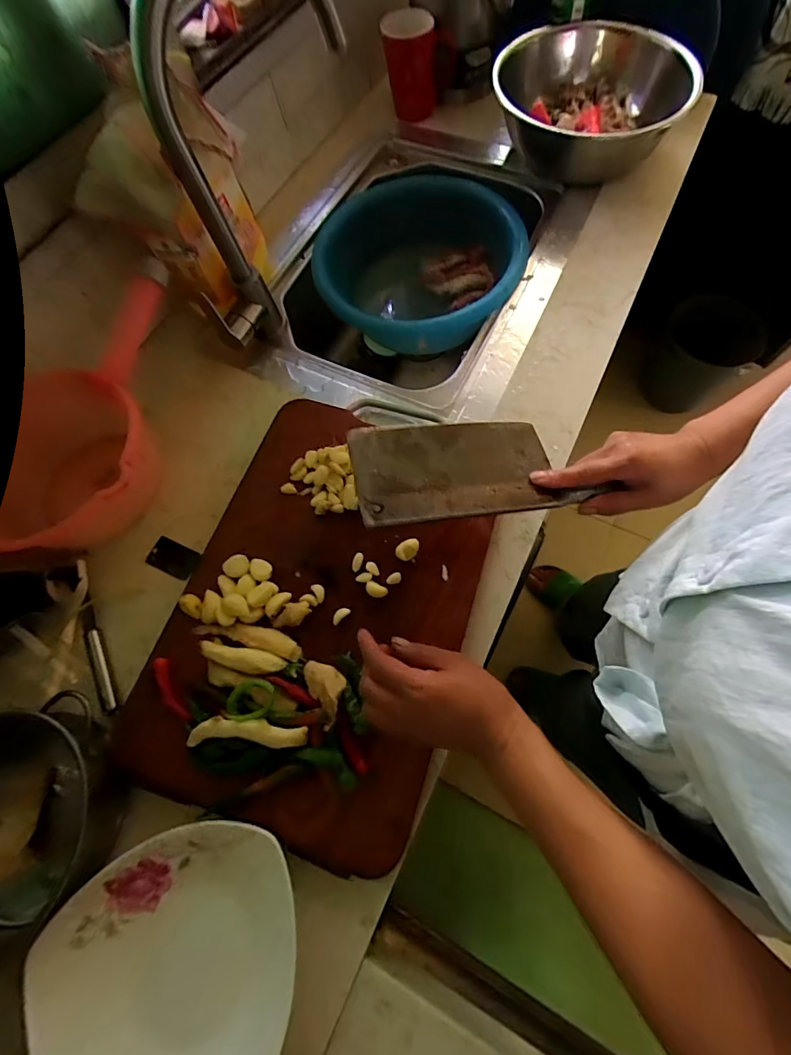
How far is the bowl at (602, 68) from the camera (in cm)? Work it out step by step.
Endpoints: (491, 81), (704, 81)
Real size: about 33.5 cm
Size in pixels = 704 - 491 = 213 px
Focal length: about 450 px
Distance from the camera = focal length * real size / size in pixels = 450 * 33.5 / 213 = 70.8 cm
